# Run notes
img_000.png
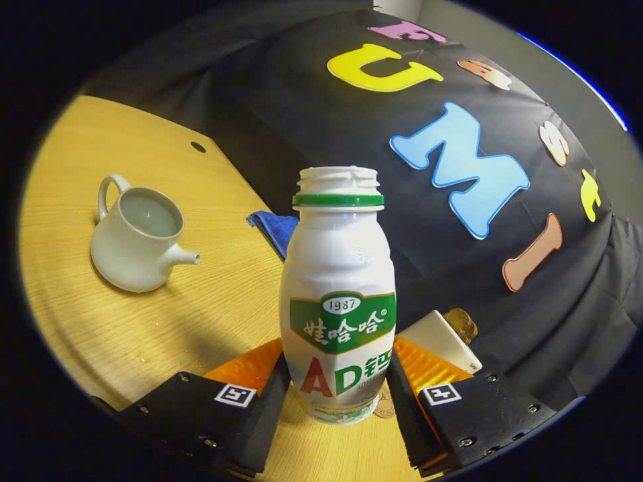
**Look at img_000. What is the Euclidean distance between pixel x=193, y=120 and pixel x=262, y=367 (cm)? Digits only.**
79.5

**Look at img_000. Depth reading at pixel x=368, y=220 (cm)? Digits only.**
8.3

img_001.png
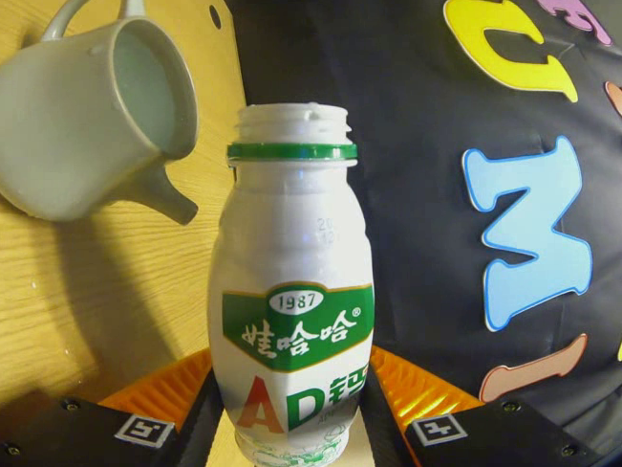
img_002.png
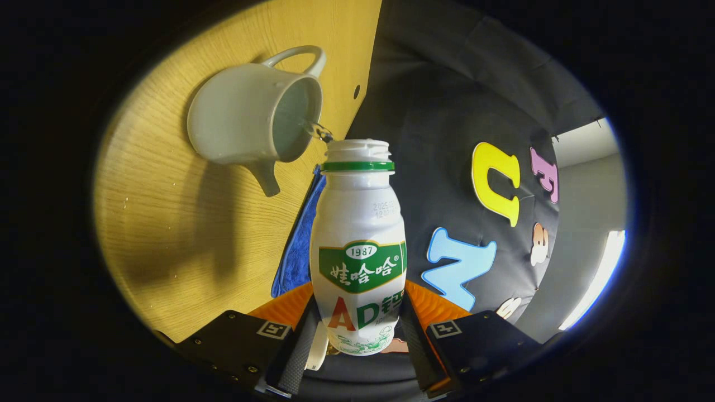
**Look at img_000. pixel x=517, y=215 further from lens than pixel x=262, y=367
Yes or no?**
yes

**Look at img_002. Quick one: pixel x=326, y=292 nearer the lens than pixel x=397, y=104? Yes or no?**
yes

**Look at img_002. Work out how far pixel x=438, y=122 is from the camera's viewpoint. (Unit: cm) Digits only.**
53.4

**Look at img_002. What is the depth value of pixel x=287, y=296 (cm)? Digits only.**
10.3

